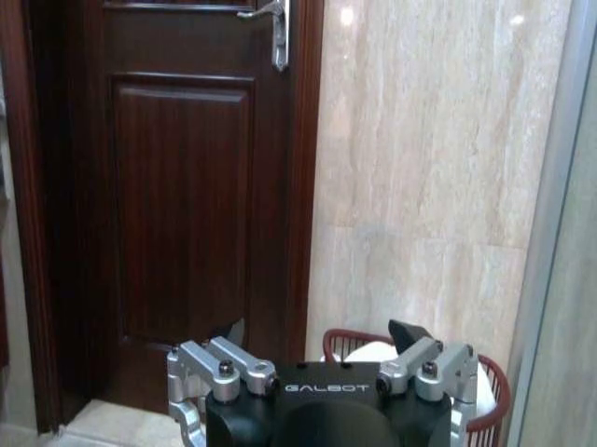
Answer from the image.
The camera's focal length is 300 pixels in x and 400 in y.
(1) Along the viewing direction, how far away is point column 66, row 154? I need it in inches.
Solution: 34.5 in from the camera.
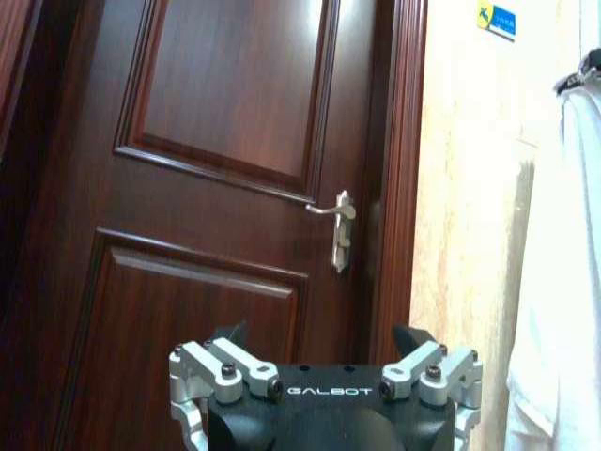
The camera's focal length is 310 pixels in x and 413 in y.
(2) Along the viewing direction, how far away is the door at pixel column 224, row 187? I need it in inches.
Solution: 26.3 in from the camera.
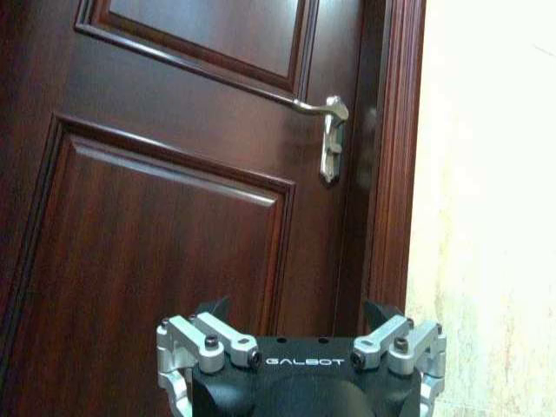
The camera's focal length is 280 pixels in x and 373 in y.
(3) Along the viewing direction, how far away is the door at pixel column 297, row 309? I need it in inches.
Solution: 21.6 in from the camera.
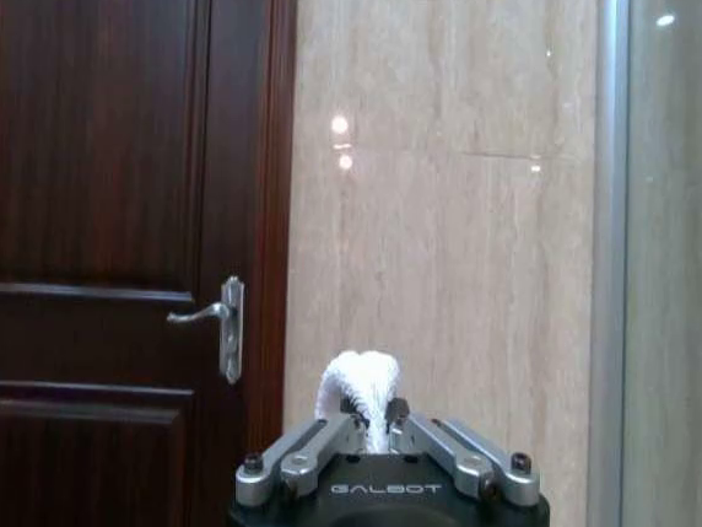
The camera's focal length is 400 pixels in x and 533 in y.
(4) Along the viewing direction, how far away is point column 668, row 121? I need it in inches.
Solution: 23.5 in from the camera.
